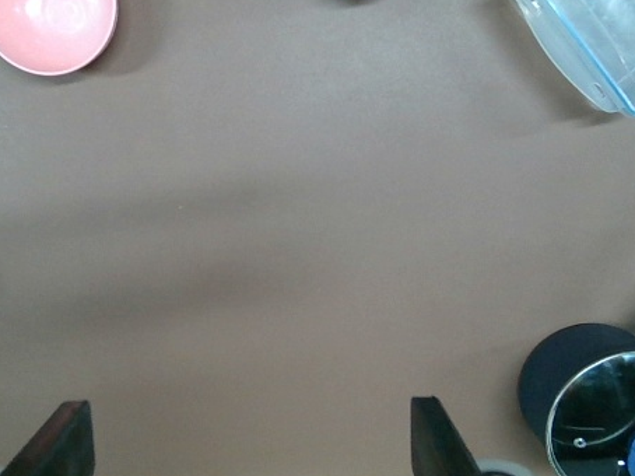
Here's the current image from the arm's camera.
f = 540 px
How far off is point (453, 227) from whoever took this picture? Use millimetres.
598 mm
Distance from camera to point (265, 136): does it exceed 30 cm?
Yes
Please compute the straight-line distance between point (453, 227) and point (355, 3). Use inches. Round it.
10 in
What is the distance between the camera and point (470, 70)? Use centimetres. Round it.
56 cm
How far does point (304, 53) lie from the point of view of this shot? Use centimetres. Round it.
55 cm
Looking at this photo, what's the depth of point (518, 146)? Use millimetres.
579 mm
